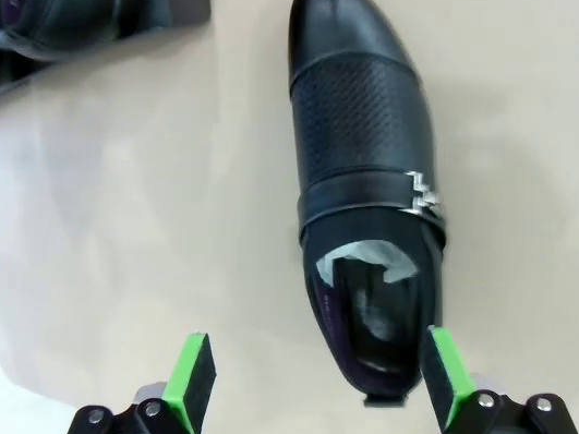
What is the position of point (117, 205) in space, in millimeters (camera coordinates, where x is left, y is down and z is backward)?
(160, -11, -344)

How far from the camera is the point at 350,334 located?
21.8cm

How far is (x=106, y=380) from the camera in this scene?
40.4 centimetres

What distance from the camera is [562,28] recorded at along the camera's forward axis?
21.4 centimetres

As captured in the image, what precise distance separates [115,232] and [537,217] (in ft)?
1.180

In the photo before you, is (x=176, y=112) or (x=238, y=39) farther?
(x=176, y=112)

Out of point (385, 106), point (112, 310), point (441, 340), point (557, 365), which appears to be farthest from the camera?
point (112, 310)

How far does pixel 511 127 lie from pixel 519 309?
0.456ft

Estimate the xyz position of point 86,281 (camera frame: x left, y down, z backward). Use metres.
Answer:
(0.214, 0.067, -0.377)

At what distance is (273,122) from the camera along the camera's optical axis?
0.945 ft

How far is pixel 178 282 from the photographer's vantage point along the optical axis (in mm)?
342

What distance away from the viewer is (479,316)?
0.903 ft

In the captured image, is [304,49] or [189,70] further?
[189,70]

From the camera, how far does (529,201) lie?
9.77 inches

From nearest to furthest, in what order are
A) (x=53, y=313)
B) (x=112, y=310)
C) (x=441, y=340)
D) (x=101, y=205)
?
(x=441, y=340)
(x=101, y=205)
(x=112, y=310)
(x=53, y=313)

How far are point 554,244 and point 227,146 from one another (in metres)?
0.261

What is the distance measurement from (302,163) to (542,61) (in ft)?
0.613

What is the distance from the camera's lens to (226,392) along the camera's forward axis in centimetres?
35.5

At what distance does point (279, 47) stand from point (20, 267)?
398mm

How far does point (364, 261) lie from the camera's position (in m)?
0.210

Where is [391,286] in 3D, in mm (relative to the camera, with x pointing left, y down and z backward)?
(-57, 39, -214)

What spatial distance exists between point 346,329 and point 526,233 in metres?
0.154

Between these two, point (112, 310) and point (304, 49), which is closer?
point (304, 49)
